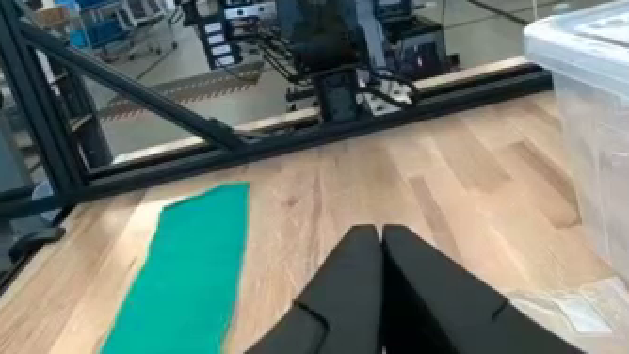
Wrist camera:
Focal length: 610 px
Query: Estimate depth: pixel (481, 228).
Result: 478mm
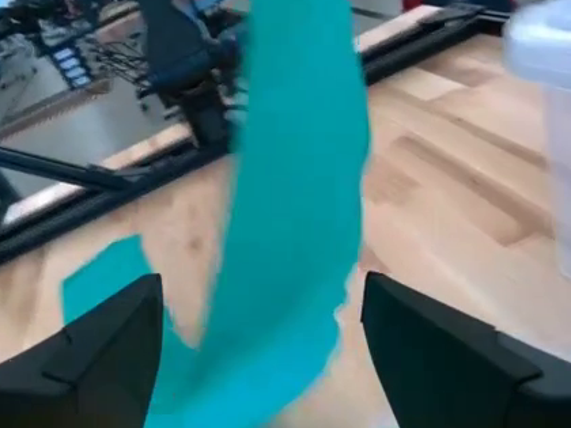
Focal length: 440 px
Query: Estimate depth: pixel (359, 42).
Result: 700mm
